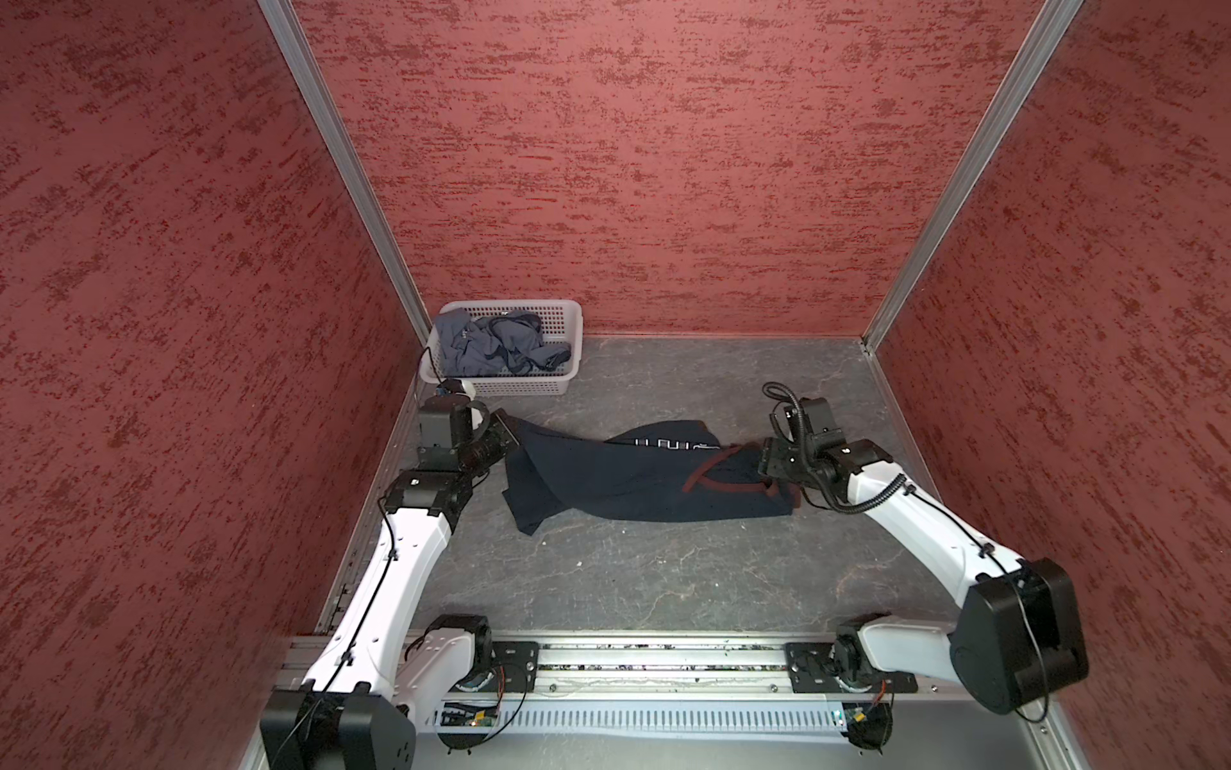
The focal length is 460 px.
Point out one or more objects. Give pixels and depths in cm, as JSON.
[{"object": "white plastic laundry basket", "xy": [561, 321], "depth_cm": 120.4}, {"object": "grey-blue tank top in basket", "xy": [468, 342], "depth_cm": 110.8}, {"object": "white slotted cable duct", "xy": [515, 718], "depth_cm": 70.8}]
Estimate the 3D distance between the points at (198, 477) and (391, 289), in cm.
61.0
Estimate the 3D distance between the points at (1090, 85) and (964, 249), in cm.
31.1
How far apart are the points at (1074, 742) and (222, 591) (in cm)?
126.0
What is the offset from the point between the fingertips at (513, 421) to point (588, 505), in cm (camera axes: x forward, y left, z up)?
11.1, -11.9, -17.4
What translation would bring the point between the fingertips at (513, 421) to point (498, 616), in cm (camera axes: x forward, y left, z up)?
-0.3, 2.6, -33.6
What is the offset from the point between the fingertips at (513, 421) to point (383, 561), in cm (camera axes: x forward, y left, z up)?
-33.2, 5.0, -11.4
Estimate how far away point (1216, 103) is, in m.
0.55
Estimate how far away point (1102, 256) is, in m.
0.67
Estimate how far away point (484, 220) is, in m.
1.01
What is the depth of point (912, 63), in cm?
78.5
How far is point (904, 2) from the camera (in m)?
0.72
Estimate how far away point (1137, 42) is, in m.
0.63
